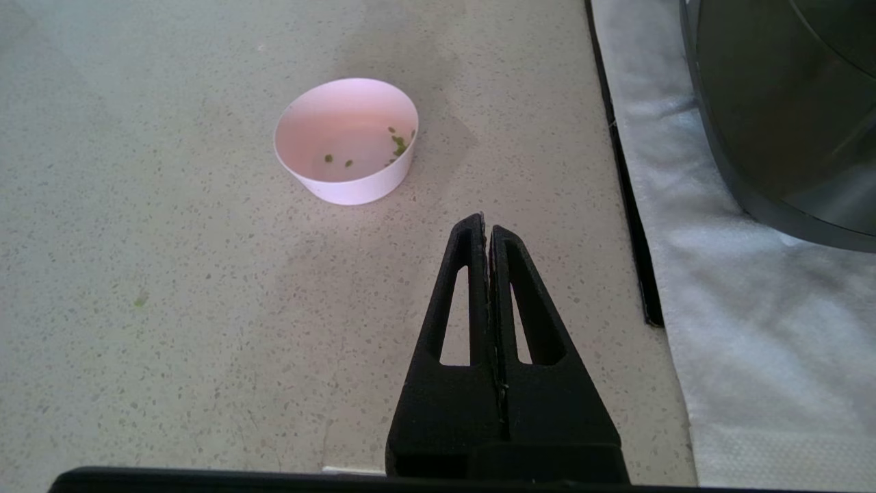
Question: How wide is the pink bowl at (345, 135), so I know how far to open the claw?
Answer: 11.5 cm or so.

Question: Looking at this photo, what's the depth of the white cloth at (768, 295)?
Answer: That's 31.5 cm.

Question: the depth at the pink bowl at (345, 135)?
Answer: It's 40.5 cm away.

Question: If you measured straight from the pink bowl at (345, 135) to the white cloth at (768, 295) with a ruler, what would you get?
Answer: I'd say 36.0 cm.

